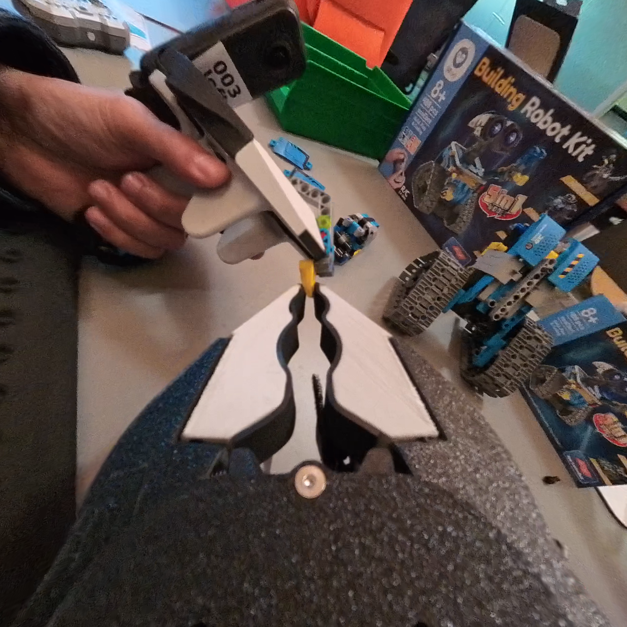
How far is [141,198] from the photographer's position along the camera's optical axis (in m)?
0.16

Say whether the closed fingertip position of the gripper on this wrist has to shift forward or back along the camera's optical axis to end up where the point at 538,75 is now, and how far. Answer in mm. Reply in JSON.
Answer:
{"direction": "forward", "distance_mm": 179}

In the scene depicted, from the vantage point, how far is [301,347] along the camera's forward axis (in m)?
0.24

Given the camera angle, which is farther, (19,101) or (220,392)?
(19,101)

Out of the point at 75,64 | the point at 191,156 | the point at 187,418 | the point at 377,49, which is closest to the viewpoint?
the point at 187,418

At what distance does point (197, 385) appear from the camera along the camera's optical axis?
0.08 meters

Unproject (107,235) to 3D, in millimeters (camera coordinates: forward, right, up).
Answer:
(167, -131, 50)

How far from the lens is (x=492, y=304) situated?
26.5 cm

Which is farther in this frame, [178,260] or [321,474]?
[178,260]

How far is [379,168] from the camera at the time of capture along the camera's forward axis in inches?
21.47

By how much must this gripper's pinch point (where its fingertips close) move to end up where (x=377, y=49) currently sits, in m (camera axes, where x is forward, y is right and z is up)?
(0.446, 0.147, 0.584)

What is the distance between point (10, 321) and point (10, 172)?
0.293 feet

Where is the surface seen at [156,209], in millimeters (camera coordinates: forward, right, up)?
(160, -95, 63)

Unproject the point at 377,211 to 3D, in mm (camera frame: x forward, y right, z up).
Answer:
(448, 108, 174)

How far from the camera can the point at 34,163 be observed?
154 millimetres

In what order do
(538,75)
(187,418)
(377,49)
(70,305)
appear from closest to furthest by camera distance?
(187,418), (70,305), (538,75), (377,49)

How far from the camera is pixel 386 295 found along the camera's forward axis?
335 mm

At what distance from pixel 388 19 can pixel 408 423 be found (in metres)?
0.83

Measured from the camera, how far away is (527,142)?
343mm

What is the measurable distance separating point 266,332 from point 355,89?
50.1 cm

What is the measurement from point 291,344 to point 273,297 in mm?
155

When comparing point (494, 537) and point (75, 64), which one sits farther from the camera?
point (75, 64)

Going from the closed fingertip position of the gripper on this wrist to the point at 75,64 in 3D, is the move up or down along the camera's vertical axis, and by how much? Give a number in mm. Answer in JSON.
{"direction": "up", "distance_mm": 273}

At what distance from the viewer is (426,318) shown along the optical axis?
0.898 feet

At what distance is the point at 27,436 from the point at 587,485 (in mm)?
488

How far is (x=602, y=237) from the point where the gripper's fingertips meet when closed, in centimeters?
40.5

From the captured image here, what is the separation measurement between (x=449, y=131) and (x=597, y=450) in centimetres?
47.0
